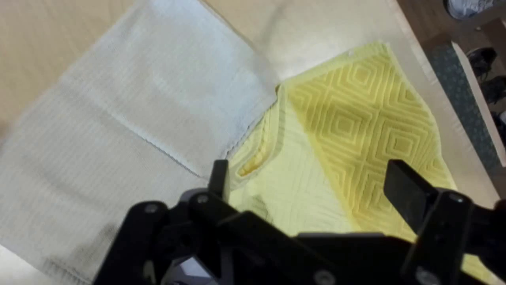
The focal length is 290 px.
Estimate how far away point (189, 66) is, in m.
0.359
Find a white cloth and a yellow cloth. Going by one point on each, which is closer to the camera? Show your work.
White cloth: at (148, 111), depth ≈ 34.8 cm
Yellow cloth: at (348, 120), depth ≈ 39.7 cm
Compare the depths: 34.8 < 39.7
Closer: white cloth
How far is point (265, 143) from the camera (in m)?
0.356
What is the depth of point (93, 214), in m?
0.331
